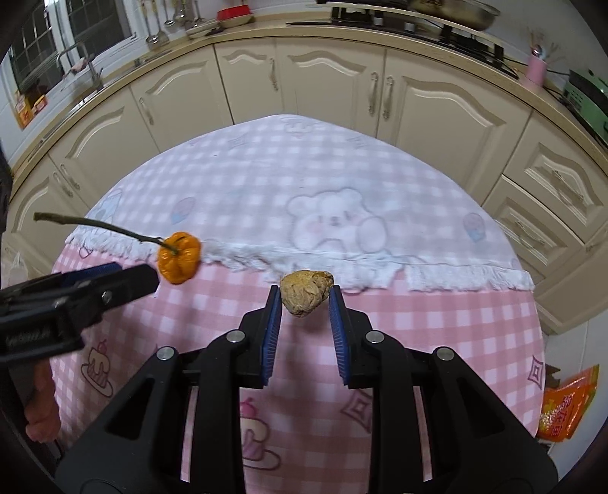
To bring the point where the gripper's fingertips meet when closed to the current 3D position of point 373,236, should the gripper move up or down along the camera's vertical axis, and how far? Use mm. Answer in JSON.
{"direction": "up", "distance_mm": 35}

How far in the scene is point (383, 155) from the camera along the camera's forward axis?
0.23 meters

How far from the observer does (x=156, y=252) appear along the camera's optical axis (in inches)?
7.13

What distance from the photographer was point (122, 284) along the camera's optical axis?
91mm

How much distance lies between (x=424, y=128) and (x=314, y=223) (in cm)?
57.6

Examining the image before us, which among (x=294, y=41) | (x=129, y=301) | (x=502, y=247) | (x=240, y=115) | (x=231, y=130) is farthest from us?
(x=240, y=115)

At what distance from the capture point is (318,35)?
1.681ft

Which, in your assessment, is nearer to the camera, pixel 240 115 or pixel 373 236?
pixel 373 236

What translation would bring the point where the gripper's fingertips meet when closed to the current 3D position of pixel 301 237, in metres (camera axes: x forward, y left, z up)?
(0.050, 0.004, 0.034)

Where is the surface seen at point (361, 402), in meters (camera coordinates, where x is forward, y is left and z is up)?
(0.112, -0.034, -0.102)

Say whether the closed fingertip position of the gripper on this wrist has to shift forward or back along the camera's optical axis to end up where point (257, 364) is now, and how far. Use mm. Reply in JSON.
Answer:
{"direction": "back", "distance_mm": 59}

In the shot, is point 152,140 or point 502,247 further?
point 152,140

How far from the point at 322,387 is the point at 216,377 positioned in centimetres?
8.7

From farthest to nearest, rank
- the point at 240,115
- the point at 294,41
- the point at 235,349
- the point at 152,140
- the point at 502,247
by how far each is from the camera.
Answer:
the point at 240,115 > the point at 152,140 > the point at 294,41 > the point at 502,247 > the point at 235,349

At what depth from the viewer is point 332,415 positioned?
109 millimetres

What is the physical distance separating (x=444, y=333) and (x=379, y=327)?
0.05 meters

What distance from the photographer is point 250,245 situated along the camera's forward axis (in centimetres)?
17.9

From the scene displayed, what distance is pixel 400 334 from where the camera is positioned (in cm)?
13.4

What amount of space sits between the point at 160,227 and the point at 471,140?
0.69m

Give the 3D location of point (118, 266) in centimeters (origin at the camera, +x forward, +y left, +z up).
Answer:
(15.1, 15.9, -2.7)

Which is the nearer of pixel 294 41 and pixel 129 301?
pixel 129 301

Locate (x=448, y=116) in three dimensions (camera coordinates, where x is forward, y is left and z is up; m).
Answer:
(0.477, -0.378, 0.311)

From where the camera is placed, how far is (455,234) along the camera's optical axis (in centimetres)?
17.0

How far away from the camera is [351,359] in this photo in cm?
7.3

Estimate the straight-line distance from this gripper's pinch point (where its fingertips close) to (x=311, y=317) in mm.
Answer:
25

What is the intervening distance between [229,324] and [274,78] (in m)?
0.90

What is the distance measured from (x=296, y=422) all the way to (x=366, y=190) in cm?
18.9
